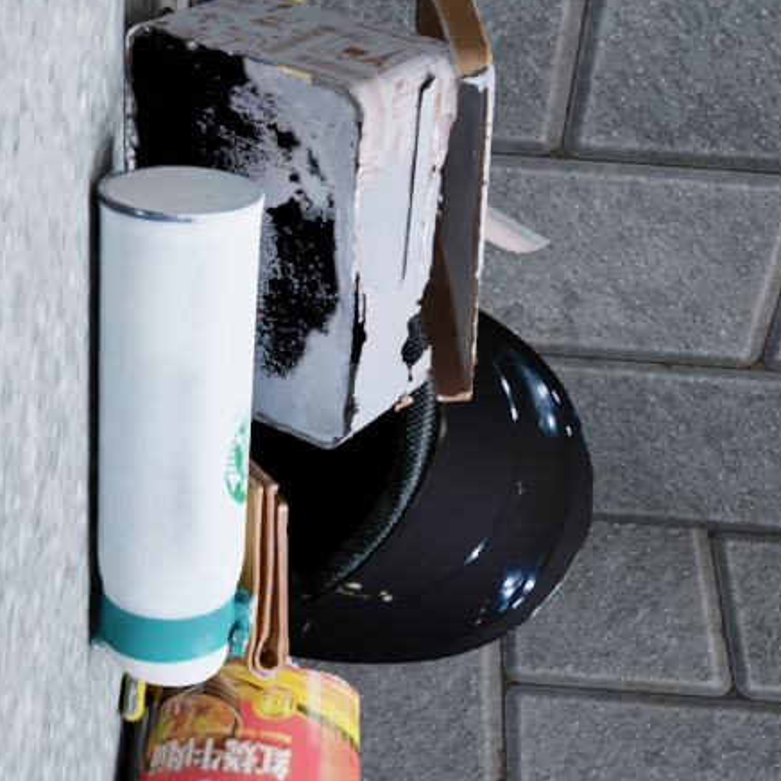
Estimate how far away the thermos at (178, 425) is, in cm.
70.3
